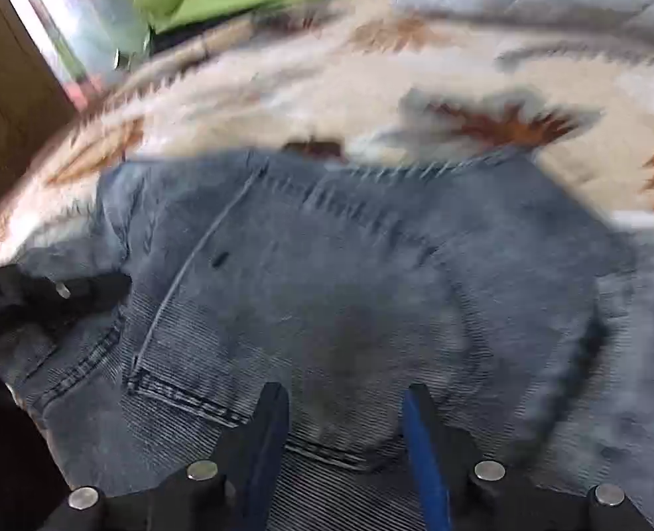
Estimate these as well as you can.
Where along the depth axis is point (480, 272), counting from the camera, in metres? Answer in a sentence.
Point (480, 272) has a depth from the camera of 0.156 metres.
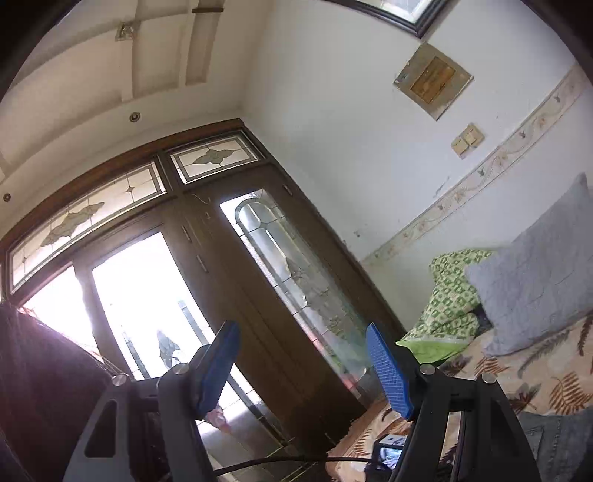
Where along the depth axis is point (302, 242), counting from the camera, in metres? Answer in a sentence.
Point (302, 242) has a depth from the camera of 1.482 metres.
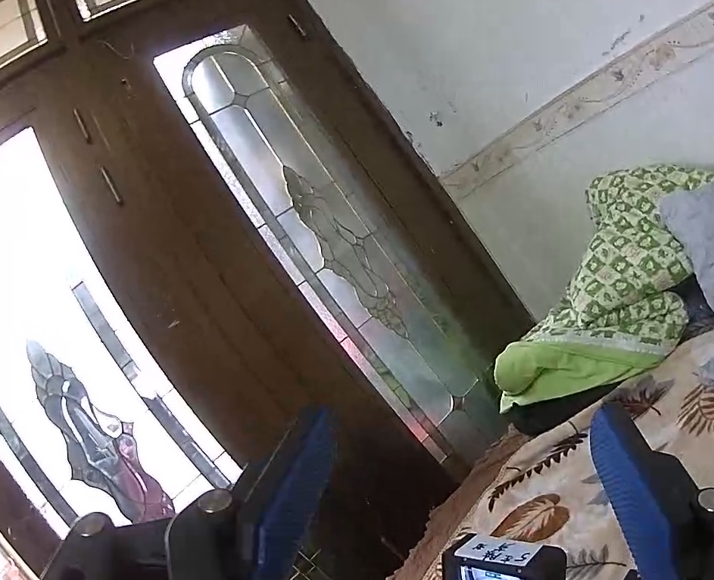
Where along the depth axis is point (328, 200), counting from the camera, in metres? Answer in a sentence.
Point (328, 200) has a depth from the camera of 1.347 metres.
